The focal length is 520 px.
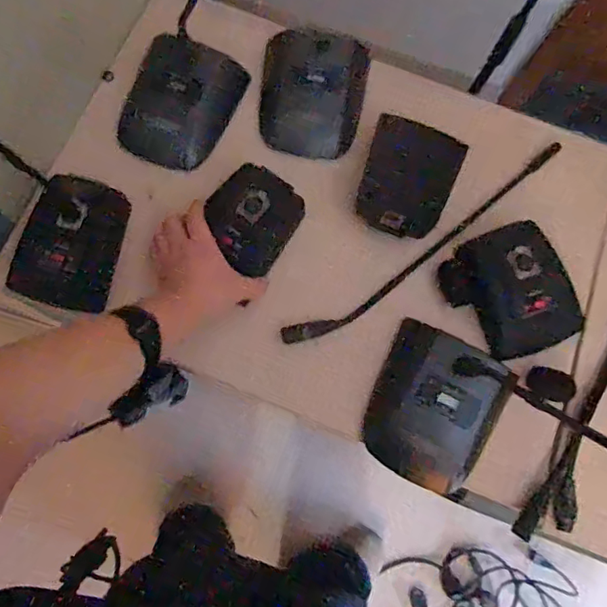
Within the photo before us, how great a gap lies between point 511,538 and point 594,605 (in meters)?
0.424

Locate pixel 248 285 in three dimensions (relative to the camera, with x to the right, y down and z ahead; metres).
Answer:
(-0.060, -0.021, 0.563)

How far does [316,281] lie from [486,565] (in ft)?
3.025

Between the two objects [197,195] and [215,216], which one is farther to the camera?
[197,195]

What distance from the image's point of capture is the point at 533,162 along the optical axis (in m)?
0.637

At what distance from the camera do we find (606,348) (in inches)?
23.72

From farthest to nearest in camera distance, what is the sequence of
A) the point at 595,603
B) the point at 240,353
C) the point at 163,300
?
the point at 595,603 > the point at 240,353 > the point at 163,300

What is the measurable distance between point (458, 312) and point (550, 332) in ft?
0.312

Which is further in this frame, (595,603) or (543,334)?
(595,603)

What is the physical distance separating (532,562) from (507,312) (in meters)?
0.878

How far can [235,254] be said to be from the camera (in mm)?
547

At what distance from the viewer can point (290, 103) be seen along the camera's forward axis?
23.62 inches

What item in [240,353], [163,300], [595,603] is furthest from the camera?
[595,603]

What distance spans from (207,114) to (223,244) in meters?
0.161

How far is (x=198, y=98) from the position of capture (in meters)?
0.572

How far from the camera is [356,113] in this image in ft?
2.044

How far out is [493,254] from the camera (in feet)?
1.906

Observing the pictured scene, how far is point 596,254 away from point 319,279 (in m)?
0.317

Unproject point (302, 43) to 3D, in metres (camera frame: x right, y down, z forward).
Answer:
(-0.002, -0.303, 0.595)

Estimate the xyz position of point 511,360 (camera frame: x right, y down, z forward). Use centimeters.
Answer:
(21.5, 5.8, 57.0)

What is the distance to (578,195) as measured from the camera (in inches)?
25.21

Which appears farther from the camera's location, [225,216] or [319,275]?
[319,275]

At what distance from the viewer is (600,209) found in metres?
0.638
